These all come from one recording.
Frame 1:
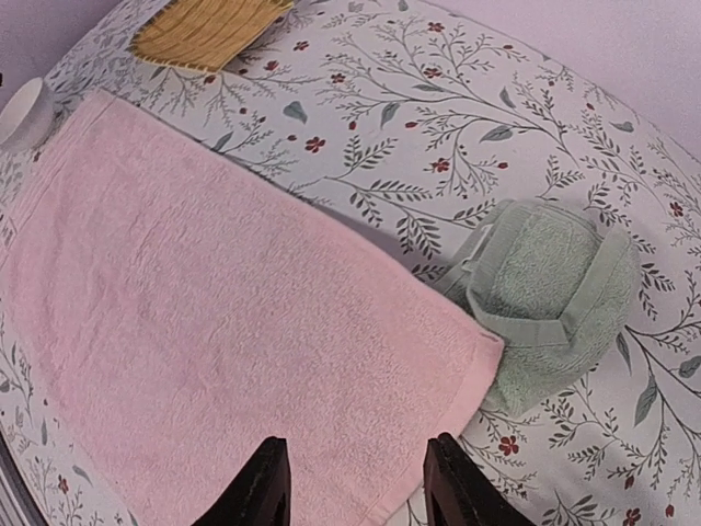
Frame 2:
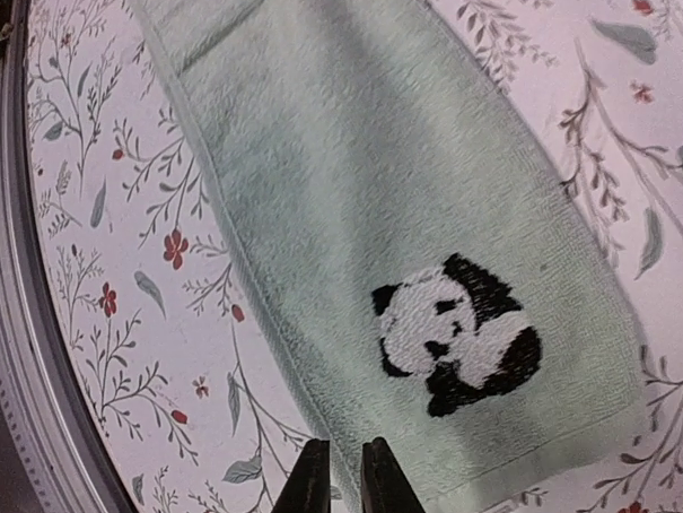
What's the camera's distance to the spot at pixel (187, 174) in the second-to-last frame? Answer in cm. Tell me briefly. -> 32.2 centimetres, roughly.
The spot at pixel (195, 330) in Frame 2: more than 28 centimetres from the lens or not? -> no
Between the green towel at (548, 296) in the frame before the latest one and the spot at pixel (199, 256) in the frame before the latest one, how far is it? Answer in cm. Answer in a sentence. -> I get 26.0 centimetres.
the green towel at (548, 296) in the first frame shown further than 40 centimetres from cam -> no
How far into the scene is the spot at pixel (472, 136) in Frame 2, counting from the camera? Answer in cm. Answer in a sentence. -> That's 13.6 centimetres.
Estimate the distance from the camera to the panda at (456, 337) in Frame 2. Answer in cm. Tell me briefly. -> About 13.4 centimetres from the camera.
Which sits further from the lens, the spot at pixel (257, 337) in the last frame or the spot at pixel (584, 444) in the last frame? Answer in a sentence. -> I think the spot at pixel (257, 337) in the last frame.
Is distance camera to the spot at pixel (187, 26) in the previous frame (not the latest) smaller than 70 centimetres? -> yes
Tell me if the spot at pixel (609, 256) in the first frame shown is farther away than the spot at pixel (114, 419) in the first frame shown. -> no
